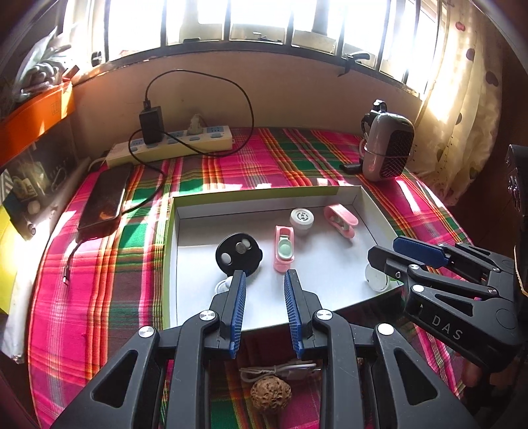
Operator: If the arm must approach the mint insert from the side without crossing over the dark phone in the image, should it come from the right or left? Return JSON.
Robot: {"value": "right"}
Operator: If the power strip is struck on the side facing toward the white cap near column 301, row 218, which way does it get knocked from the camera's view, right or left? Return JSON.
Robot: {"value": "left"}
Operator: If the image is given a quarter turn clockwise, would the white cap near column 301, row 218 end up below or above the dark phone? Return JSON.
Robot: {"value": "below"}
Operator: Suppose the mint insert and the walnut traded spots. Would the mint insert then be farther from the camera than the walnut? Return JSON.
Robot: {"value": "no"}
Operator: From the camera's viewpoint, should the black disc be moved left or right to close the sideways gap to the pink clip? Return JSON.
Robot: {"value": "right"}
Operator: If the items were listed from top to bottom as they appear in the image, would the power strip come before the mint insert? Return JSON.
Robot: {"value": "yes"}
